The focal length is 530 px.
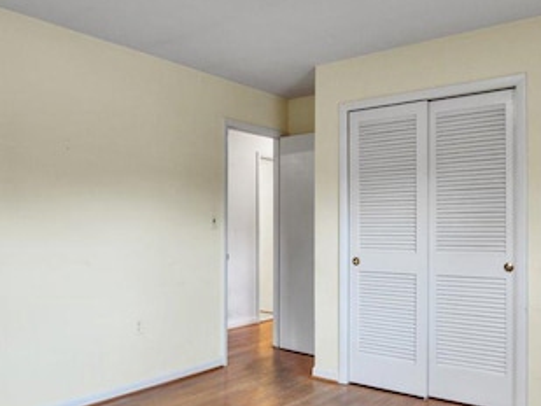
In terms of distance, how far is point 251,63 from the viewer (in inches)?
169

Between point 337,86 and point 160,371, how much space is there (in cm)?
262

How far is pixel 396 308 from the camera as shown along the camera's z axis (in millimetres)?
3869

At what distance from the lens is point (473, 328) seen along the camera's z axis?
3.52 metres

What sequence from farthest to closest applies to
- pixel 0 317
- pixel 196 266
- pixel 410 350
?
1. pixel 196 266
2. pixel 410 350
3. pixel 0 317

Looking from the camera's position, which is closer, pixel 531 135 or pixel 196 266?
pixel 531 135

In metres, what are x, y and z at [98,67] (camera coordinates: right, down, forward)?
(-1.19, -0.94, 3.77)

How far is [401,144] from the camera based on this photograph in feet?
12.7

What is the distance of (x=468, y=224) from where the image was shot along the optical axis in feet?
11.7

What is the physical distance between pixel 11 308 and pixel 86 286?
522 millimetres

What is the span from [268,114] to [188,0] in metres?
2.19

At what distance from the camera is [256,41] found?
3.76 m

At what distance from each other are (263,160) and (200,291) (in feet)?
8.99

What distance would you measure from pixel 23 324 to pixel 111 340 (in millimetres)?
658

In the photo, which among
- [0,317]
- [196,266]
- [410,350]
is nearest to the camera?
[0,317]

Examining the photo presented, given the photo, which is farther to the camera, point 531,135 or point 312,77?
point 312,77

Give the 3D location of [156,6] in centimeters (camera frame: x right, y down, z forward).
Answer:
(-66, -115, 319)

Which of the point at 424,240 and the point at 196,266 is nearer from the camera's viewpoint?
the point at 424,240

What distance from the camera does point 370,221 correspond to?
4019 mm

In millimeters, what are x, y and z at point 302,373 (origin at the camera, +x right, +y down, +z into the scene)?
(267, 1420, 4362)

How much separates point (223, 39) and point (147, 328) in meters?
2.19

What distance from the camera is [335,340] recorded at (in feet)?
13.6

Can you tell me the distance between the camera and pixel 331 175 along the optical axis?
13.8 feet
